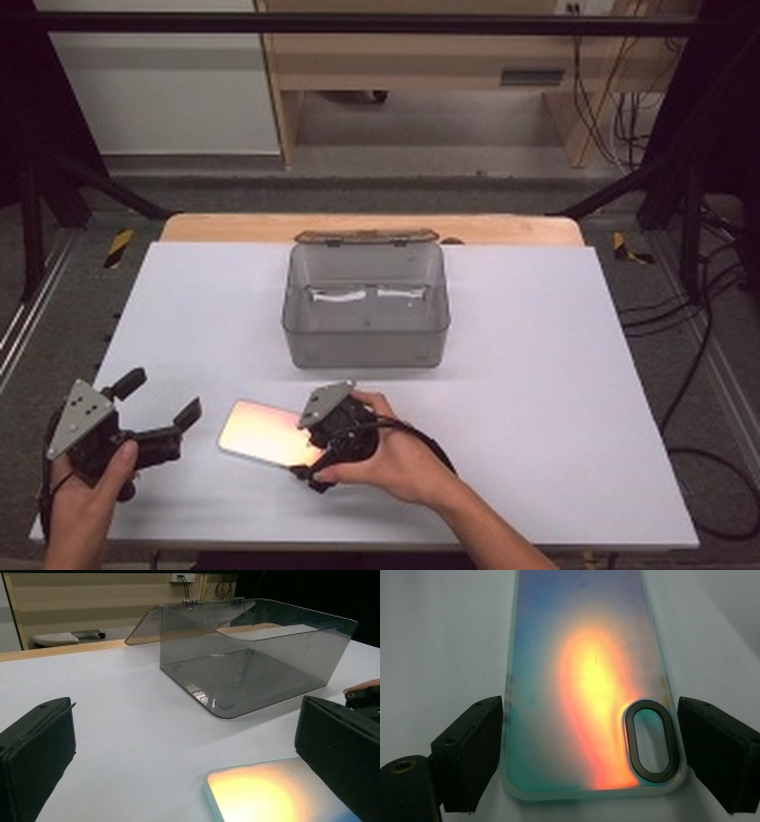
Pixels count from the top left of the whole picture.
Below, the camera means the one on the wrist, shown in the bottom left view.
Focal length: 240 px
Input: Set the gripper width for the box at (255, 663): how wide is it in meters? Number only.
Output: 0.261
Input: Find which of the box at (255, 663) and the case at (260, 792) lies farther from the camera.
Output: box
